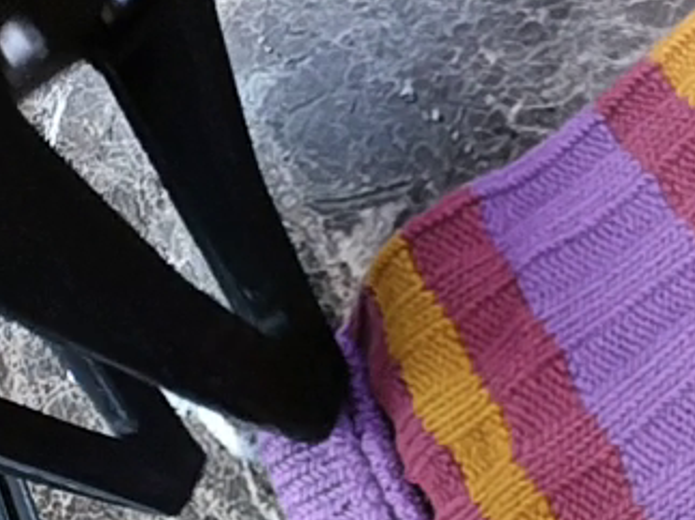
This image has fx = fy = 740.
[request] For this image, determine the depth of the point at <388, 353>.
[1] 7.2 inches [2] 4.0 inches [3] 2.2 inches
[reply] 2
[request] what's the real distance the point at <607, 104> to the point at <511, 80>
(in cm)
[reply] 2.2 centimeters
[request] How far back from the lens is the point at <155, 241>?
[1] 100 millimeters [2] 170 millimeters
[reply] 2
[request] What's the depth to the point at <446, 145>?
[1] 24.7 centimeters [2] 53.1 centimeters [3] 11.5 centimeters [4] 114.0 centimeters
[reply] 3
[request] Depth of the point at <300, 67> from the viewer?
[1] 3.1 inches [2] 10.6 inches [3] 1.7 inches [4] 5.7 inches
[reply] 4
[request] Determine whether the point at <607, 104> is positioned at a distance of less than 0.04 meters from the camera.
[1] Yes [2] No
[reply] 2
